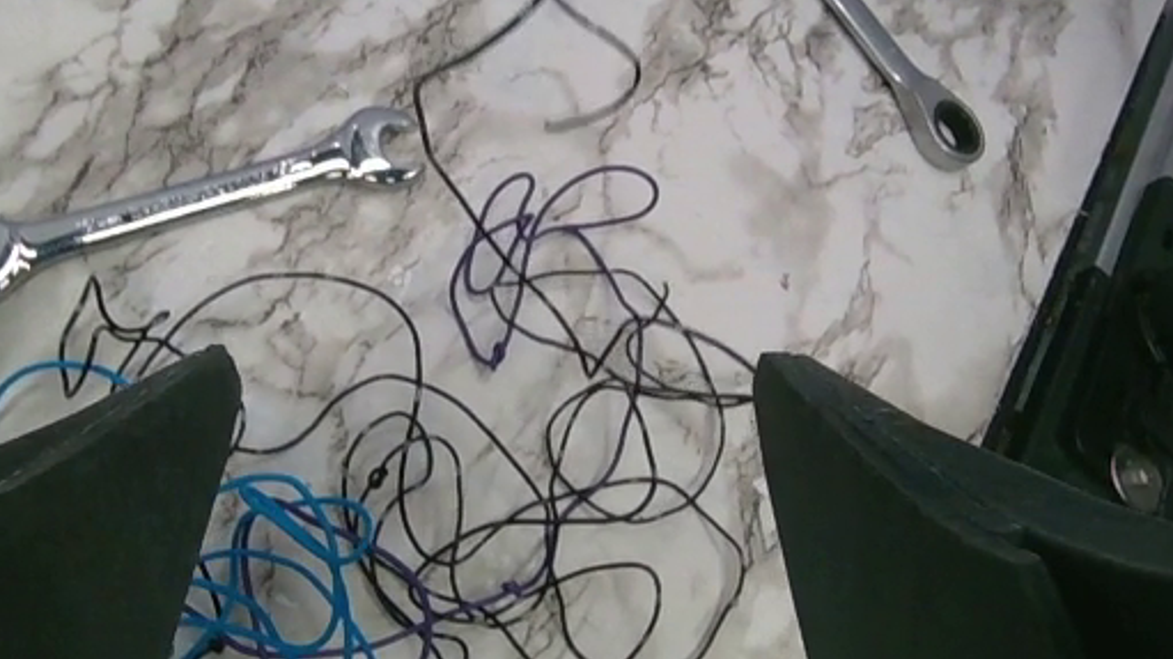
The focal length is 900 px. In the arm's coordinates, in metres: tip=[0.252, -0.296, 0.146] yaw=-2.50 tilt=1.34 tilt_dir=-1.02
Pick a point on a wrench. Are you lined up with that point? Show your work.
Wrench: at (942, 127)
Going straight down, the gripper lands at: (346, 513)
Gap right in the picture ≈ 0.262 m
Gap up in the picture ≈ 0.195 m
Picture right, in the arm's axes = (cos(yaw), sin(yaw)) = (cos(-2.50), sin(-2.50)) = (-0.801, -0.598)
Picture up, in the arm's axes = (-sin(yaw), cos(yaw)) = (0.598, -0.801)
Move = gap right * picture right + gap up * picture up = 0.262 * (-0.801, -0.598) + 0.195 * (0.598, -0.801) = (-0.093, -0.313) m
Target = tip + move = (0.252, -0.296) + (-0.093, -0.313) = (0.159, -0.609) m
Distance to move = sqrt((-0.093)^2 + (-0.313)^2) = 0.327 m
Lined up (within 0.02 m)? 0.327 >= 0.02, so no
